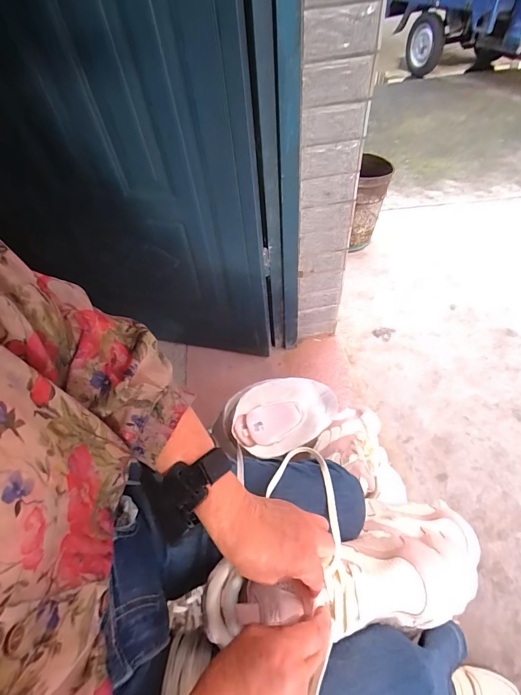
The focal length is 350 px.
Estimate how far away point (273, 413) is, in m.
0.678
